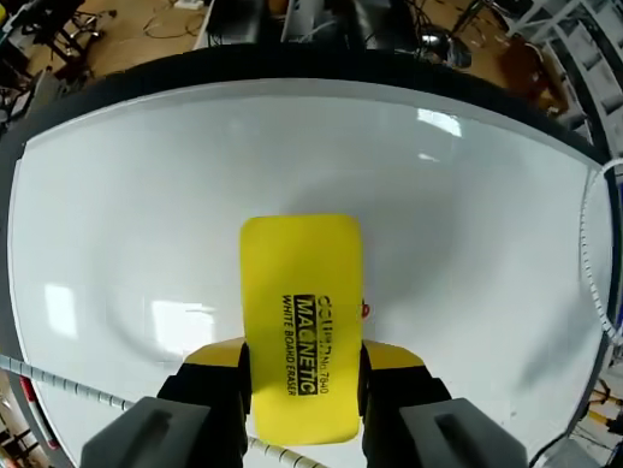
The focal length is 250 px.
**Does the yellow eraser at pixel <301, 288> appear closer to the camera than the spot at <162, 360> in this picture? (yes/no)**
Yes.

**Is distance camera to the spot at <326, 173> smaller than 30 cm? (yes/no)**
Yes.

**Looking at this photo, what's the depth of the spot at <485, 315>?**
Approx. 16.3 cm.

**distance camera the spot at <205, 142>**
Approx. 15.3 cm.

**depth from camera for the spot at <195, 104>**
Approx. 15.3 cm.

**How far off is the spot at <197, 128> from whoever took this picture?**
Approx. 15.3 cm.

